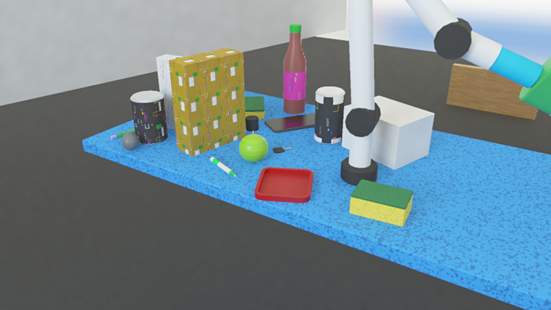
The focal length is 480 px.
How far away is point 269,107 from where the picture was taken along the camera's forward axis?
52.78 inches

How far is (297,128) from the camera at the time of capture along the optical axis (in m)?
1.190

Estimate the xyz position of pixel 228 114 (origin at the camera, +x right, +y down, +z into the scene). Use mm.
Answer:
(-107, -93, 1091)

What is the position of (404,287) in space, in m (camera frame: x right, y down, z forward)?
(0.496, 0.508, 1.835)

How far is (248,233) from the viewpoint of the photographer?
2159 mm

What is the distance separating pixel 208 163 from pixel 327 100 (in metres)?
0.296

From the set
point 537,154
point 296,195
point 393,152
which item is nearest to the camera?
point 296,195

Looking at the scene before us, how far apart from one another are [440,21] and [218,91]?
49.1cm

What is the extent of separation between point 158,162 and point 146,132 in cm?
10.3

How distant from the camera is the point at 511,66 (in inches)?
29.28

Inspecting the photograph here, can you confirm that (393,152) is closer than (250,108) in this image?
Yes

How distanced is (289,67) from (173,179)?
44.1 centimetres

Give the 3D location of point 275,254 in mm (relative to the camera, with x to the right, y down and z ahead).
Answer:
(1, 419, 2022)

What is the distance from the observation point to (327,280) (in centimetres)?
187.4

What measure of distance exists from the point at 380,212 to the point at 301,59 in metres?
0.553

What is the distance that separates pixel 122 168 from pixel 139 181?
21.5cm

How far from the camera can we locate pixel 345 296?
5.875 ft

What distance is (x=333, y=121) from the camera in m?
1.083

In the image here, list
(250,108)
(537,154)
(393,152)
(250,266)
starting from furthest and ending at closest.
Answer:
(250,266) → (250,108) → (537,154) → (393,152)

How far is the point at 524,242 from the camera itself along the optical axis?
77.1cm

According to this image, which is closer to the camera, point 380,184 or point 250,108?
point 380,184

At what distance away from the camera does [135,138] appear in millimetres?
1070

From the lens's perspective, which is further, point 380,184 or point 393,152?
point 393,152
